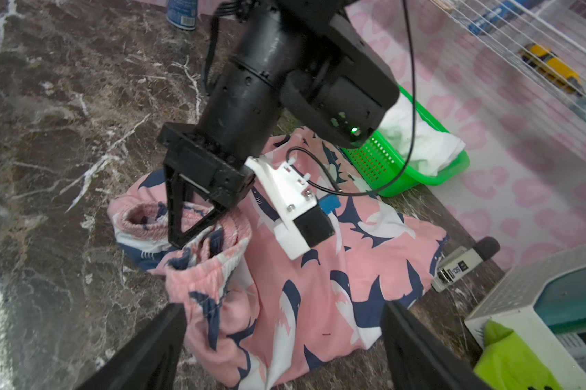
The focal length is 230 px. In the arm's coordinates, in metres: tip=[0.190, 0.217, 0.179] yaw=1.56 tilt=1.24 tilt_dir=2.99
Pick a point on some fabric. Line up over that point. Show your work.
Fabric: pixel (280, 314)
Spot straight below the gripper: (224, 360)
Offset right in the image ≈ 0.057 m
Offset up in the image ≈ 0.043 m
Image right, in the arm's axes = (cos(yaw), sin(yaw)) = (cos(1.56), sin(1.56)) = (0.011, 1.000)
Image up, in the arm's axes = (-sin(yaw), cos(yaw)) = (-1.000, 0.011)
Move = offset right × image right + offset up × image up = 0.057 × (0.011, 1.000) + 0.043 × (-1.000, 0.011) = (-0.042, 0.057) m
Target = tip + move = (0.190, 0.217) + (-0.042, 0.057) = (0.148, 0.274) m
Distance to move = √((-0.042)² + 0.057²) = 0.071 m
Lined up before the move (within 0.02 m)? 0.071 ≥ 0.02, so no
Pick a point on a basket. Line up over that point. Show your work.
Basket: pixel (378, 162)
Spot straight below the gripper: (224, 360)
Offset right in the image ≈ 0.226 m
Offset up in the image ≈ 0.282 m
Image right, in the arm's axes = (cos(yaw), sin(yaw)) = (cos(1.56), sin(1.56)) = (0.011, 1.000)
Image up, in the arm's axes = (-sin(yaw), cos(yaw)) = (-1.000, 0.011)
Move = offset right × image right + offset up × image up = 0.226 × (0.011, 1.000) + 0.282 × (-1.000, 0.011) = (-0.280, 0.229) m
Target = tip + move = (0.190, 0.217) + (-0.280, 0.229) = (-0.090, 0.446) m
Distance to move = √((-0.280)² + 0.229²) = 0.362 m
Lined up before the move (within 0.02 m)? 0.362 ≥ 0.02, so no
